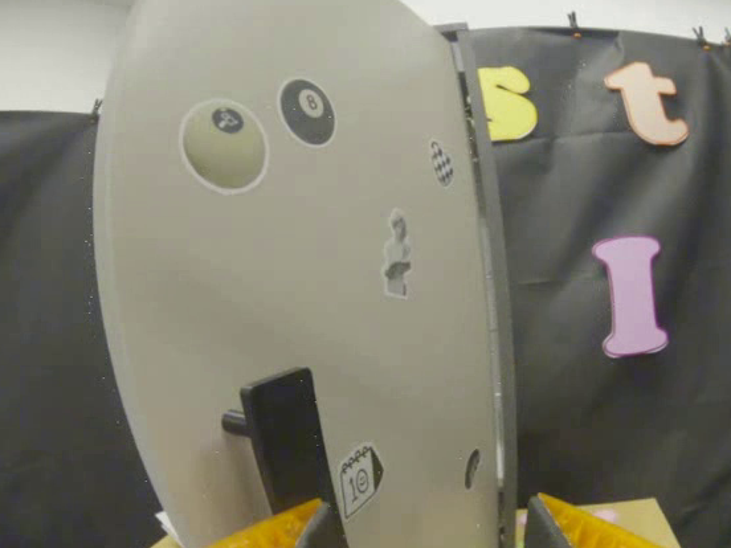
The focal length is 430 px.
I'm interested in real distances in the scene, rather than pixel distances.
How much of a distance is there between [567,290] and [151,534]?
1494 millimetres

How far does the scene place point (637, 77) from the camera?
801 millimetres

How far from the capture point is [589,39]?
0.848 metres

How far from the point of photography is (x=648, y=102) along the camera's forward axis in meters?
0.794

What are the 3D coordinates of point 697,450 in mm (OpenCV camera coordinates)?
(817, 470, 722)

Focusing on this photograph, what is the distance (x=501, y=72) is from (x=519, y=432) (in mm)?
1042

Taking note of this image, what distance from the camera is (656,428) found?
774 mm

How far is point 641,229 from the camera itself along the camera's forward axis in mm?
811

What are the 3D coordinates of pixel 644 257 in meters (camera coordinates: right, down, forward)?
(0.614, -0.066, 0.807)

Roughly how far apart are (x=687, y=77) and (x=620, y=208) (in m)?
0.518

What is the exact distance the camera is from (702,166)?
745 mm

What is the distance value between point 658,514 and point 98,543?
1613 millimetres

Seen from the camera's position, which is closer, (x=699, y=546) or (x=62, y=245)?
(x=699, y=546)

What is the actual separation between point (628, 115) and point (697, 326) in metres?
0.601

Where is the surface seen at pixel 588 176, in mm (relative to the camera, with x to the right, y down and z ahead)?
(497, -276, 862)

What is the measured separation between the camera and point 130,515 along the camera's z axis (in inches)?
38.83

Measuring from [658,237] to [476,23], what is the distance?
2.716ft

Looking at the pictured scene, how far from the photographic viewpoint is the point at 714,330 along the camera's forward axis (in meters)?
0.731

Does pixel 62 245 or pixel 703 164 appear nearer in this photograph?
pixel 703 164

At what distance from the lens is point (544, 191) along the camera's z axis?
2.956 ft
